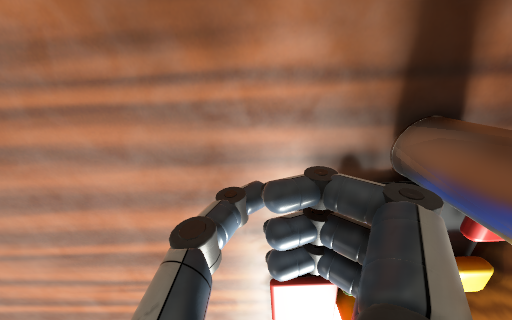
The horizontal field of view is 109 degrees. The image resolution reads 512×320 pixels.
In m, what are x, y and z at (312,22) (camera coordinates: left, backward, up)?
(-0.046, -0.150, 0.113)

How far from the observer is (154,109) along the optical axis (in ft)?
0.587

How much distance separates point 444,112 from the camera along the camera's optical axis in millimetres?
177

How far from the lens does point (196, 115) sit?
18.1cm

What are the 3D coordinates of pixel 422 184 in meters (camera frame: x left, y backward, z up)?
(-0.149, -0.164, -0.022)

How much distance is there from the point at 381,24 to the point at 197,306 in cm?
22.1

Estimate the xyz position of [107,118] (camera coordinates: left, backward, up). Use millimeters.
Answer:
(149, -183, 42)

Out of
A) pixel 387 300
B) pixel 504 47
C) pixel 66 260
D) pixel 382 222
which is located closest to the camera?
pixel 387 300

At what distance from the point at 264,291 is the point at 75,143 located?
0.317 meters

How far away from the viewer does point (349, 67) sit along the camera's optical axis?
16.3 cm

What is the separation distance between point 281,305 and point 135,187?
0.270 metres

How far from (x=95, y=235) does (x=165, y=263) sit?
0.256 metres

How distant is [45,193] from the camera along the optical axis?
0.718 feet

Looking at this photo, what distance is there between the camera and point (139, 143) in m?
0.193

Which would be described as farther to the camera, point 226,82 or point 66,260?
point 66,260

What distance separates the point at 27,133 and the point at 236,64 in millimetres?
229

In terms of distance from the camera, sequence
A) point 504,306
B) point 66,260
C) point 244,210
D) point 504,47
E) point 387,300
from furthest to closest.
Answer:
1. point 66,260
2. point 504,306
3. point 504,47
4. point 244,210
5. point 387,300

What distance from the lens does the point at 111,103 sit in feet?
0.581

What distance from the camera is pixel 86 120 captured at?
7.24 inches

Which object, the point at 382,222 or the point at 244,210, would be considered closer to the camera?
the point at 382,222

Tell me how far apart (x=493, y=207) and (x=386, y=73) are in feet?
0.401

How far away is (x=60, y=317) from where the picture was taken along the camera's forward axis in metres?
0.320

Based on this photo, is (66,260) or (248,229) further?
(66,260)
